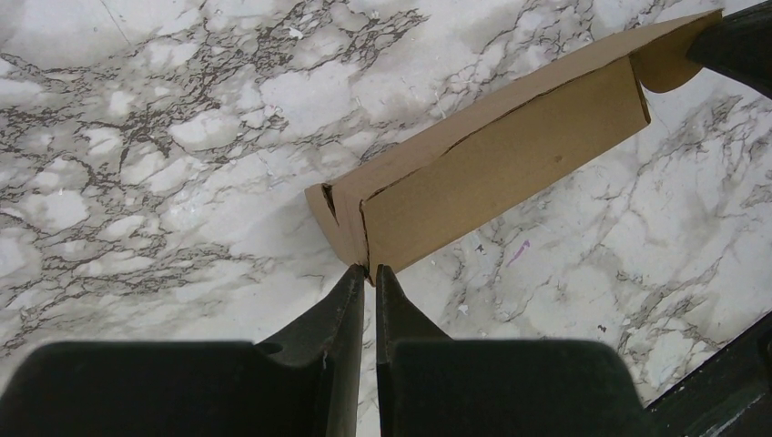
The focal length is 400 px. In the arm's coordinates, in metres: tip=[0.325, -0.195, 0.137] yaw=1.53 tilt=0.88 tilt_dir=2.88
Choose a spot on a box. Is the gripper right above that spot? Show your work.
Box: at (421, 195)
Where the gripper would land: (331, 248)
Offset right in the image: about 0.029 m
Offset up in the image: about 0.031 m
Image right, in the arm's axes = (cos(yaw), sin(yaw)) = (cos(1.53), sin(1.53)) = (0.041, 0.999)
Image up, in the arm's axes = (-sin(yaw), cos(yaw)) = (-0.999, 0.041)
Move = offset right * image right + offset up * image up = 0.029 * (0.041, 0.999) + 0.031 * (-0.999, 0.041) = (-0.030, 0.030) m
Target = tip + move = (0.325, -0.195) + (-0.030, 0.030) = (0.295, -0.165) m
Length of the move = sqrt((-0.030)^2 + 0.030^2) = 0.042 m
Lined up (within 0.02 m)? 0.042 >= 0.02, so no
